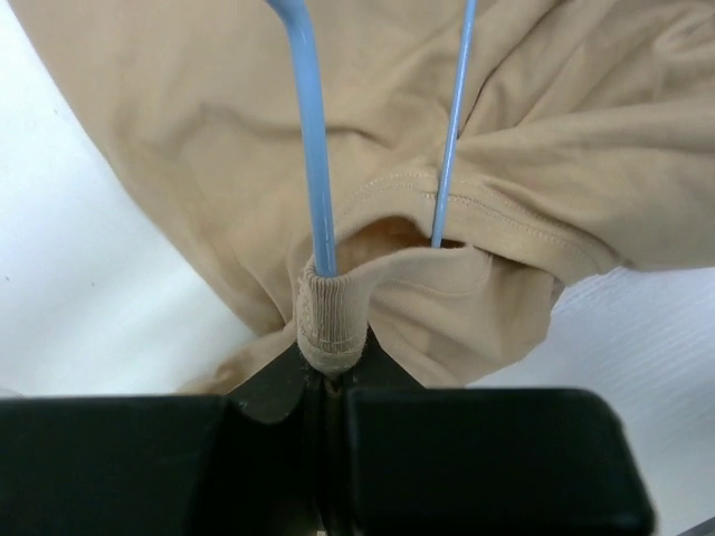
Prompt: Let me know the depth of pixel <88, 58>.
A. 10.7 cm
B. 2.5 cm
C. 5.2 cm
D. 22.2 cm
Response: D

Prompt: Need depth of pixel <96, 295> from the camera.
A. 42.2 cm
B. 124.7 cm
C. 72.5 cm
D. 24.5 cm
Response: D

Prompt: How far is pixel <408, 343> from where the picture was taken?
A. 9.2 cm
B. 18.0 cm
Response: B

